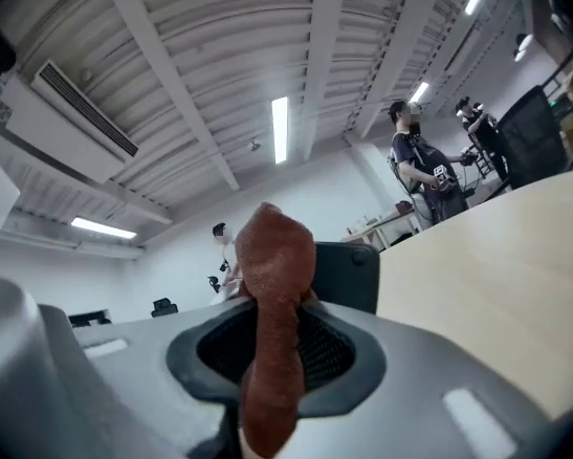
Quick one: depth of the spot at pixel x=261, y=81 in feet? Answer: 5.3ft
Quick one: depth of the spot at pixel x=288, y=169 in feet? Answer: 11.8ft
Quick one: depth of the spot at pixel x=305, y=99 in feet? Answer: 7.0ft
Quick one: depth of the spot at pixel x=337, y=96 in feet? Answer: 7.8ft
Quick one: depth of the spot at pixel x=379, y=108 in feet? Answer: 8.7ft
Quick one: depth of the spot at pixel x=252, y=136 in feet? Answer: 8.4ft
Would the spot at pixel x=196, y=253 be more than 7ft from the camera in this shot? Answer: Yes
